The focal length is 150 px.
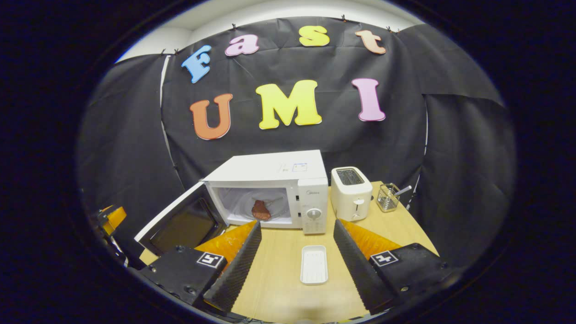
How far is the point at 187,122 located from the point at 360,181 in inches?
43.35

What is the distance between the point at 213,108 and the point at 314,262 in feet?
3.29

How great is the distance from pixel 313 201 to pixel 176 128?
1.08 m

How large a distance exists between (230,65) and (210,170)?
812 mm

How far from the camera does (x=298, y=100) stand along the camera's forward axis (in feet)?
2.63

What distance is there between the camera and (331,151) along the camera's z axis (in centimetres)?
84.2

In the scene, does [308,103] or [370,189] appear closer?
[370,189]

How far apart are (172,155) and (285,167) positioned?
0.98 m

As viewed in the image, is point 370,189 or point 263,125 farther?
point 263,125

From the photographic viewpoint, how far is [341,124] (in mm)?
791

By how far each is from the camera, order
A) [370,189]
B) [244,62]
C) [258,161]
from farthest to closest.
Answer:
[244,62] > [258,161] > [370,189]

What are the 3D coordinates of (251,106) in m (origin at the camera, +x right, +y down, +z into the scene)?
(-0.214, -0.372, 0.796)

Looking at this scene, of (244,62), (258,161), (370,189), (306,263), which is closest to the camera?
(306,263)

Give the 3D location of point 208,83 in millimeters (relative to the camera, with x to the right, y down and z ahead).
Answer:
(-526, -586, 728)

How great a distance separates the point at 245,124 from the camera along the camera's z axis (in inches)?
31.84

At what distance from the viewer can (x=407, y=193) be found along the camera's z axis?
0.85 metres

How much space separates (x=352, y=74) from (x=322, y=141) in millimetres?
532

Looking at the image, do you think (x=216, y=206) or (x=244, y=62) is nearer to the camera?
(x=216, y=206)

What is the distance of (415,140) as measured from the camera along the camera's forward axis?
2.298 feet

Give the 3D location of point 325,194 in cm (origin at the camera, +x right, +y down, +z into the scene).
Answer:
(10.1, 10.0, 37.8)

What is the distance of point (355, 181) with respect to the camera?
0.51 meters

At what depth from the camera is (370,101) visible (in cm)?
71.0

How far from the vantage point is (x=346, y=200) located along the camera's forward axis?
46.0 centimetres
